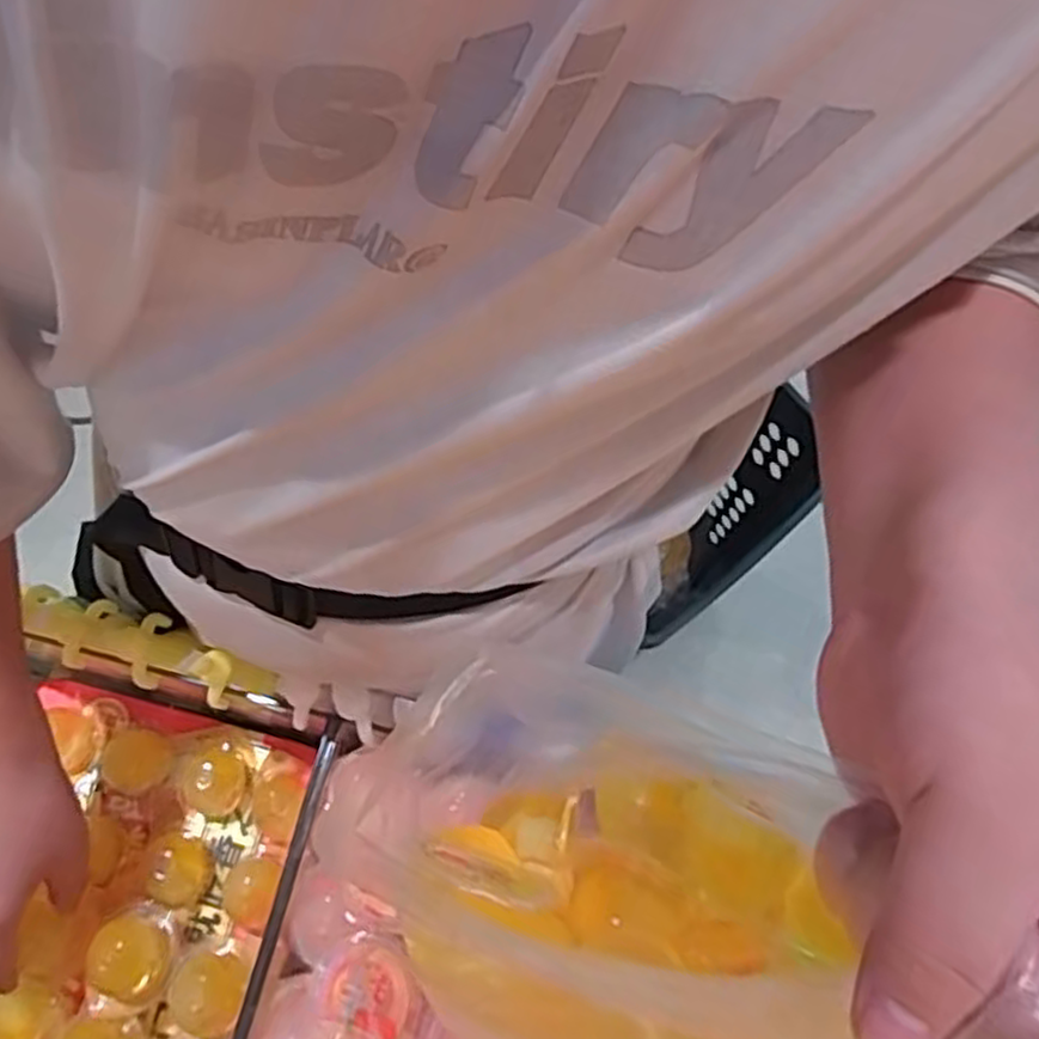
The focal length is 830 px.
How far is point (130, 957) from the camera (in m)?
0.470
